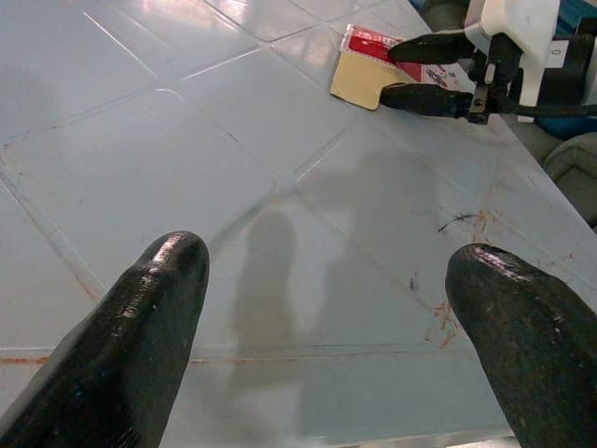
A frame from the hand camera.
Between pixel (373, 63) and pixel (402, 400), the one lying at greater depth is pixel (373, 63).
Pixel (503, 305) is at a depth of 79 millimeters.
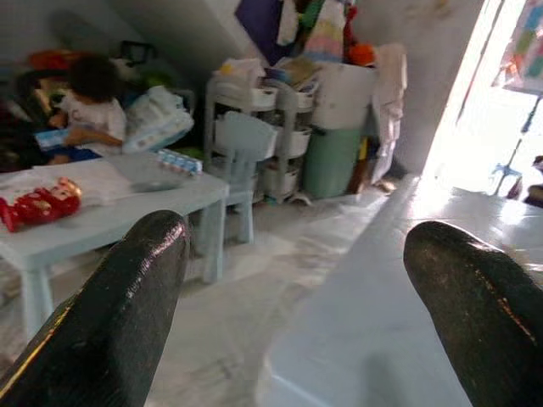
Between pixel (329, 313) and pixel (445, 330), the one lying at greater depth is pixel (329, 313).
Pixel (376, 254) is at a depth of 436 millimeters.
